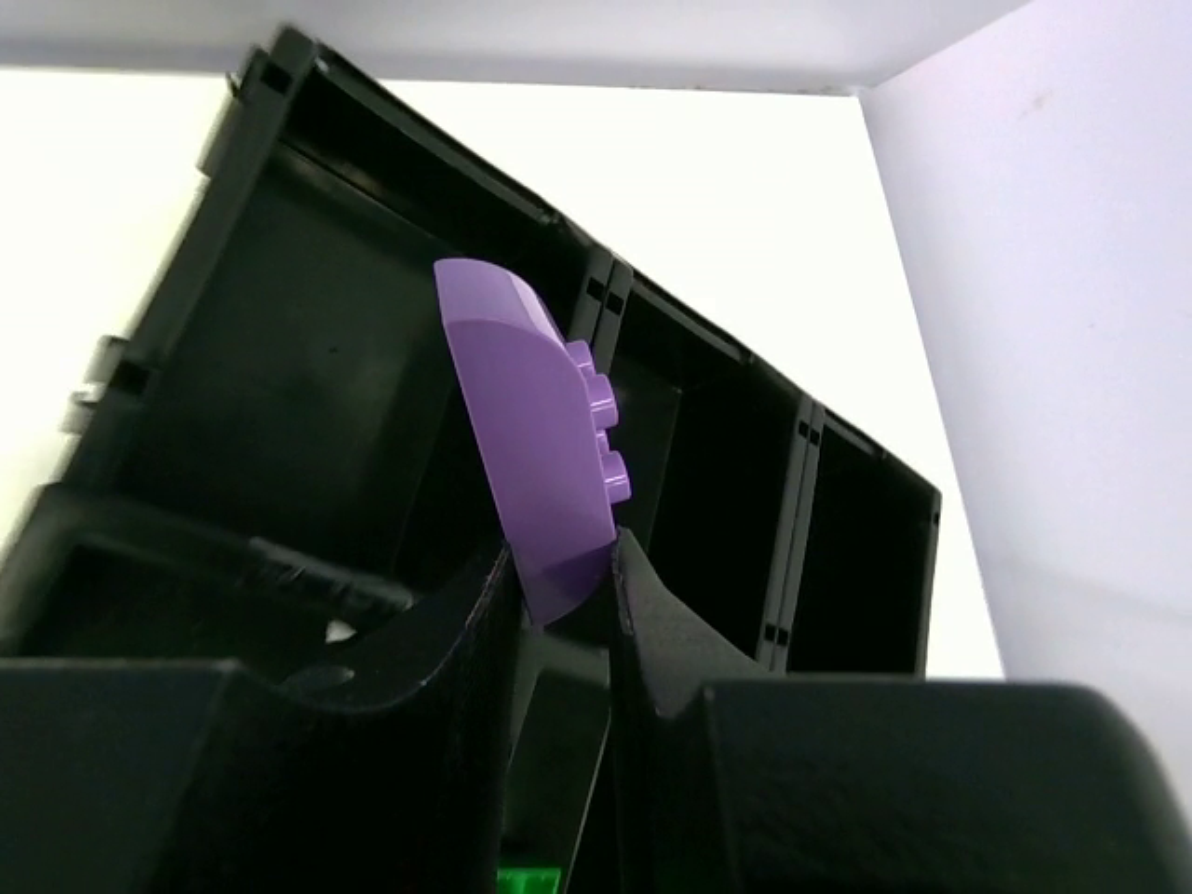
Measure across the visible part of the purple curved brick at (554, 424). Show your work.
Real size: about 2.4 cm
Edge pixels: (479, 447), (615, 406)
Size in pixels = sqrt((615 - 479)^2 + (447 - 406)^2) = 142 px
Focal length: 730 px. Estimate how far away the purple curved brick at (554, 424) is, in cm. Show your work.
Distance = focal length * real size / size in pixels = 730 * 2.4 / 142 = 12.3 cm
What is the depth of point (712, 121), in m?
0.422
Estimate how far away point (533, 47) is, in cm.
30.6
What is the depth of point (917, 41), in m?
0.457
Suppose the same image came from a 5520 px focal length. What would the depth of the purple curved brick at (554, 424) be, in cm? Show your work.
Distance = focal length * real size / size in pixels = 5520 * 2.4 / 142 = 93.3 cm
